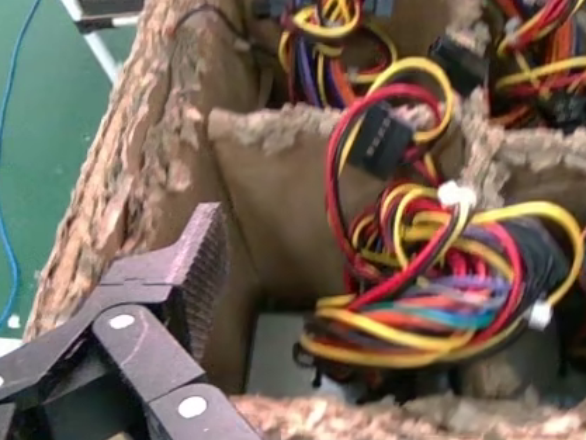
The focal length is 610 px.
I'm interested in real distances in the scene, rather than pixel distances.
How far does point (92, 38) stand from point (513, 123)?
120.4 centimetres

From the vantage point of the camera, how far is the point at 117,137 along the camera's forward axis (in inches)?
7.30

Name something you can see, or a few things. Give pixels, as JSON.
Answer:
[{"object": "small grey sheet-metal power supply", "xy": [288, 359]}]

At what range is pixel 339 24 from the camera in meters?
0.211

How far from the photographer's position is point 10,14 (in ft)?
6.407

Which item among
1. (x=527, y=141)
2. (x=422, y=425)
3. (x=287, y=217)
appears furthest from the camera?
(x=287, y=217)

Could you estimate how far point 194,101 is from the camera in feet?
0.705

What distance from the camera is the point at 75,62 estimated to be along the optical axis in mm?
1772

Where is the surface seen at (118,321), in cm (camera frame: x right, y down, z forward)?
(-2.9, 1.7, 10.8)

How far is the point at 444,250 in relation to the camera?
14.5cm

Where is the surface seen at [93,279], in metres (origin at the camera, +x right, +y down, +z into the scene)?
(-0.050, 0.015, 0.163)

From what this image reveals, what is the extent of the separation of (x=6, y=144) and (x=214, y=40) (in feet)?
5.183

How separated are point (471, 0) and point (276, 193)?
3.91 inches

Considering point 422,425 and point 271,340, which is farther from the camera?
point 271,340

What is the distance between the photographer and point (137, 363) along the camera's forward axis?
97 millimetres

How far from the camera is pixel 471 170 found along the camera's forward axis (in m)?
0.169

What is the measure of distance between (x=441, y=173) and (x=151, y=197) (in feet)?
0.287

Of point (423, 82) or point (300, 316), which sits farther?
point (300, 316)
